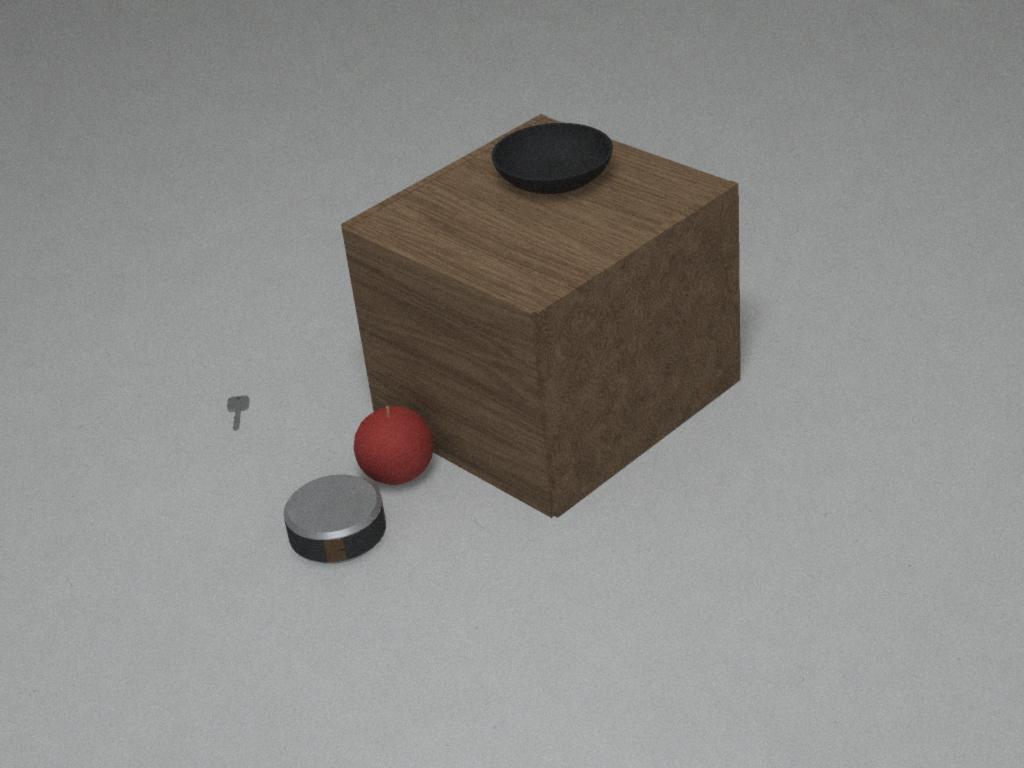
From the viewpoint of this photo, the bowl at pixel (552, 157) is 1.48m away.
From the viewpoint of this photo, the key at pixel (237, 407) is 1.57m away.
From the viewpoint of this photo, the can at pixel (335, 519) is 1.37m away.
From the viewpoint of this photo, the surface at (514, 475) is 1.41m away.
